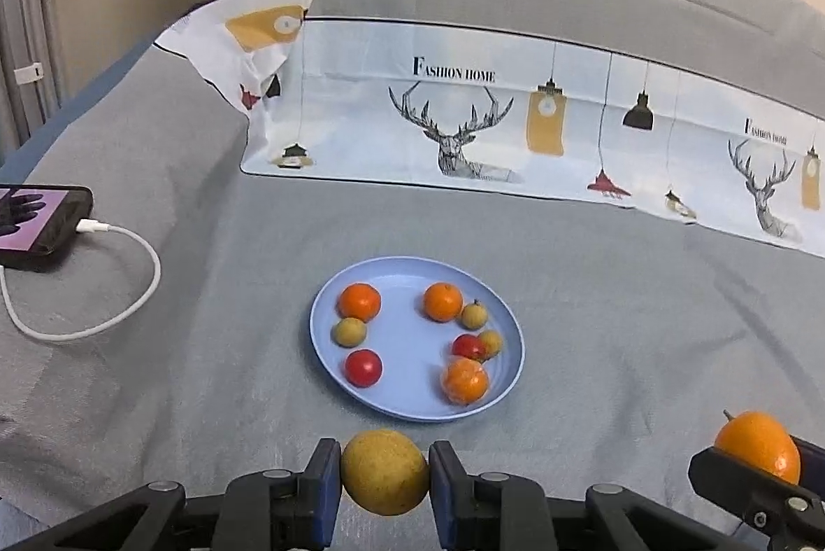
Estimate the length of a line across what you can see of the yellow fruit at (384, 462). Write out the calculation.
True span ≈ 2.4 cm
Endpoints: (383, 428), (387, 516)
Apparent span = √((387 − 383)² + (516 − 428)²) = 88 px
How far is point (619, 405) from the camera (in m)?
0.463
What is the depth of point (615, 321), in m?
0.546
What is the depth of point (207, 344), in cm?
45.1
